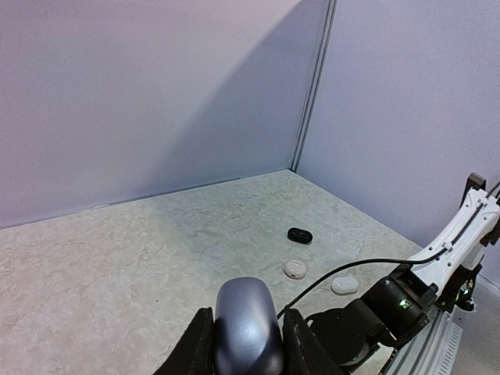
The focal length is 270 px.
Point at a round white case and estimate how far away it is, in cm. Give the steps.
Pixel: (294, 269)
Edges: (283, 269), (306, 269)
Size in pixels = 306 - 283 = 23 px
Physical size ≈ 5.0 cm
Depth = focal length * physical size / size in pixels = 270 * 5.0 / 23 = 58.7 cm
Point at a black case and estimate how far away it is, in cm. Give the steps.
Pixel: (300, 235)
Edges: (287, 233), (311, 239)
Size in pixels = sqrt((311 - 287)^2 + (239 - 233)^2) = 25 px
Physical size ≈ 6.6 cm
Depth = focal length * physical size / size in pixels = 270 * 6.6 / 25 = 71.3 cm
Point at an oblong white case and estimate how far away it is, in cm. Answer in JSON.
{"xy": [344, 285], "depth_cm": 52.7}
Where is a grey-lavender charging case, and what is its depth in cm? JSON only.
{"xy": [247, 324], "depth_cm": 8.7}
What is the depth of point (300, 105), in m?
1.034
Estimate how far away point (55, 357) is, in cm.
27.1
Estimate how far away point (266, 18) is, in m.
0.736
